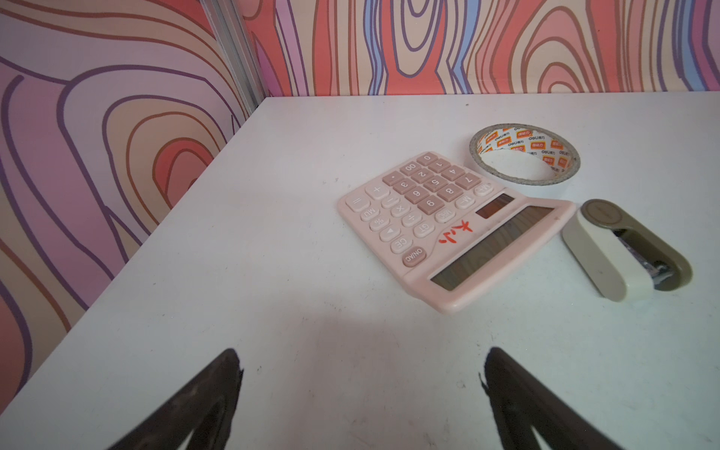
- So how far is the stapler @ (623,249) from the tape roll @ (524,156)? Tell me briefly.
- About 12.5 cm apart.
- So how far is the surface at (457,291) from the pink calculator @ (448,230)? Tell me briefly.
- About 5.5 cm apart.
- So how far is the surface at (91,352) from the surface at (183,276)? Tell me briefly.
- About 7.0 cm apart.
- So how far is the surface at (425,409) from the surface at (428,187)? Tell me briefly.
- About 15.1 cm apart.
- So how far is the surface at (360,37) from the surface at (219,178)? Tell me briefly.
- About 27.4 cm apart.
- camera to the tape roll @ (524,156) distance pls
Tell me briefly.
- Roughly 26.0 cm from the viewpoint.
- What's the z-distance of the pink calculator @ (448,230) from the camera? Tell me briefly.
- Close to 18.4 cm.
